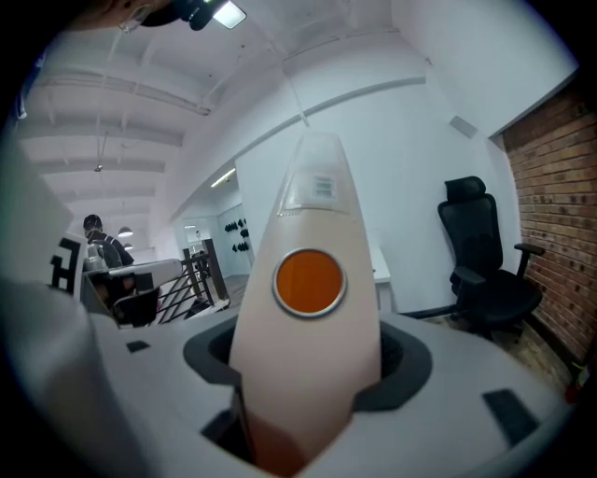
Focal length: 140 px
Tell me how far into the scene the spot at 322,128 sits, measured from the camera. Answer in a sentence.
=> I'd estimate 1131 millimeters.
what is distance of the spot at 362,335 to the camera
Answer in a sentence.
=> It's 61 millimeters away.
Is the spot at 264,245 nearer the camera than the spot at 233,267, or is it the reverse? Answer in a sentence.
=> It's the spot at 264,245.
